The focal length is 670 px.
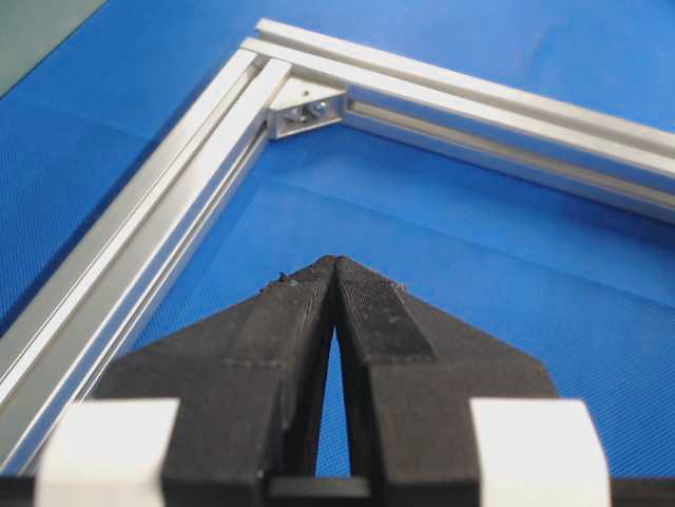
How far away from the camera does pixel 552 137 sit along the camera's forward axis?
0.292 metres

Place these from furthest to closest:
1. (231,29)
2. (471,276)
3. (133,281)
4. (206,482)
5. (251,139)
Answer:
(231,29), (251,139), (471,276), (133,281), (206,482)

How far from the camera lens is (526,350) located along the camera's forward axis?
26.0 cm

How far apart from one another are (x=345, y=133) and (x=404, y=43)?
8.6cm

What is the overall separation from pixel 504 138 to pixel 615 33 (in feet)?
0.506

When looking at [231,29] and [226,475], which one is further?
[231,29]

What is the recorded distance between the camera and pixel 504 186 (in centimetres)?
31.4

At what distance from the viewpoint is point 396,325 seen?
3.77 inches

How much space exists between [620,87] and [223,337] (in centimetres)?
34.3

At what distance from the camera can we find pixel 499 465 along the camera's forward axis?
64 mm

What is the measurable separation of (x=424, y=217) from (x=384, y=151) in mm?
44

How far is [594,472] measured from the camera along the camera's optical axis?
6.3cm

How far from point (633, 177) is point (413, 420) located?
0.262 meters

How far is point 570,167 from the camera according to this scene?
0.304 metres

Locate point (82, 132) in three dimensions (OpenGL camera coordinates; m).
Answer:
(-0.118, 0.056, -0.324)

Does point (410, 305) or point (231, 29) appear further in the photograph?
point (231, 29)

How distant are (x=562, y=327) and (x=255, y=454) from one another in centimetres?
22.6

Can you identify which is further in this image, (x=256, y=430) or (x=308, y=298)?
(x=308, y=298)

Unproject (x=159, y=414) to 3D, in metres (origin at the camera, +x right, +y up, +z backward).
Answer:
(-0.017, -0.017, -0.070)

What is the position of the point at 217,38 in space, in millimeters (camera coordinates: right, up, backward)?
(-61, 118, -377)

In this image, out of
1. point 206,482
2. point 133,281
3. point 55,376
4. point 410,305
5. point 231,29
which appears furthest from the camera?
point 231,29

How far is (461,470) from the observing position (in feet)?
0.208

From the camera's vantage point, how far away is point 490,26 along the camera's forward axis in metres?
0.398
